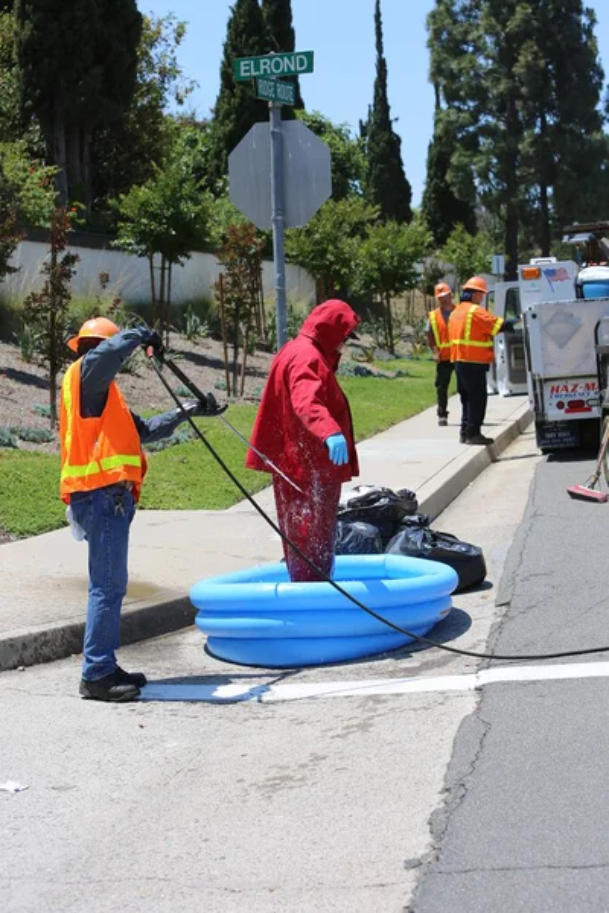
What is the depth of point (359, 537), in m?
8.961
